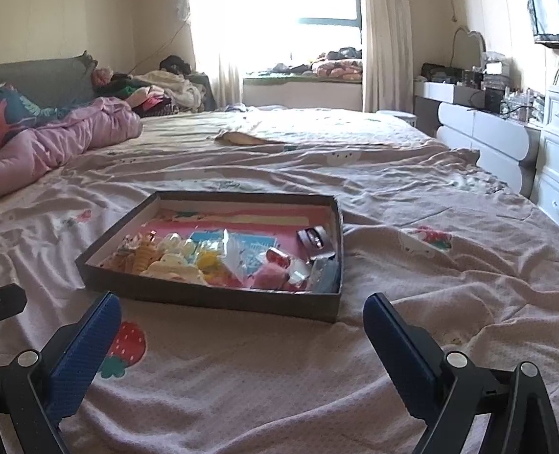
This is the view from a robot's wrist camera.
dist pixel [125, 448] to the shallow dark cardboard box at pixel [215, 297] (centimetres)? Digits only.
16.4

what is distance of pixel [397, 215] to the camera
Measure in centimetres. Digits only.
45.4

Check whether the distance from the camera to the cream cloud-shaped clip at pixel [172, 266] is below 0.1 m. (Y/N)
N.

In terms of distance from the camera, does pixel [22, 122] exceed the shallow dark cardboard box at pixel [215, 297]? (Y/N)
Y.

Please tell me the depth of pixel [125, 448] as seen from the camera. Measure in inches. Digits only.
5.5

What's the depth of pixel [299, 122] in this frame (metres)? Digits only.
1.325

